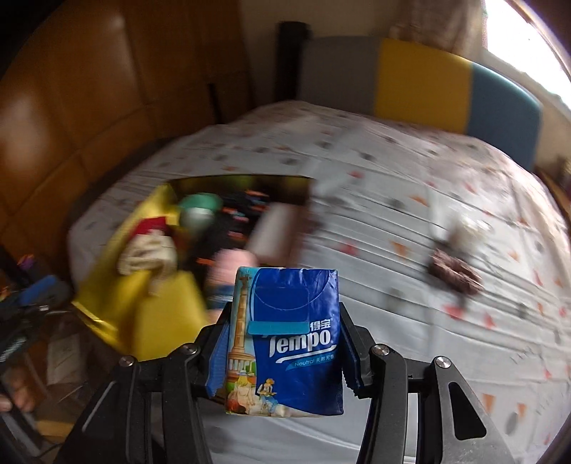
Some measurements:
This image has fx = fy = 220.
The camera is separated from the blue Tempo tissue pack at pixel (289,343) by 8.7 centimeters.
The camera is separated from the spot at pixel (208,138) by 59.3 centimeters.
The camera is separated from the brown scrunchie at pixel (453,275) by 20.7 centimeters.
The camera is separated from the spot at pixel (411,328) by 19.1 centimeters.
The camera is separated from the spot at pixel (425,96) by 54.3 centimeters.
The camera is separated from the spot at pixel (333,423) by 14.1 centimeters.
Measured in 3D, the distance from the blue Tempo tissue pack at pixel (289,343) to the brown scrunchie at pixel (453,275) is 23.7 centimeters.
